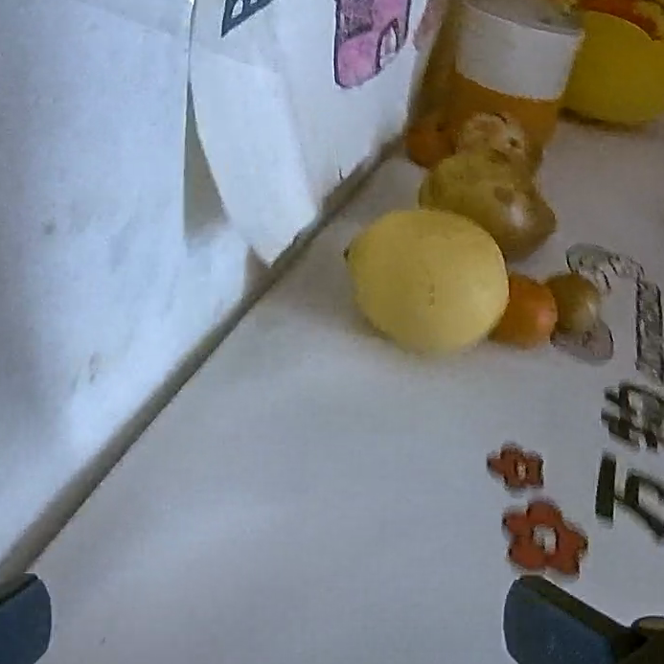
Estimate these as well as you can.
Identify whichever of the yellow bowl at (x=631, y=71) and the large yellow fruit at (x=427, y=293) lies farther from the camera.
My answer is the yellow bowl.

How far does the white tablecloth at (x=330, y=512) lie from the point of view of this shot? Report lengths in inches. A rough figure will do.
9 inches or so.

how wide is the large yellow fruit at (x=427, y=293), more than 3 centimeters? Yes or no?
Yes

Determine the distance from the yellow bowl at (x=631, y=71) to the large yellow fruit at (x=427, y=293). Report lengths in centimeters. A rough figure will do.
Looks like 36 centimeters.

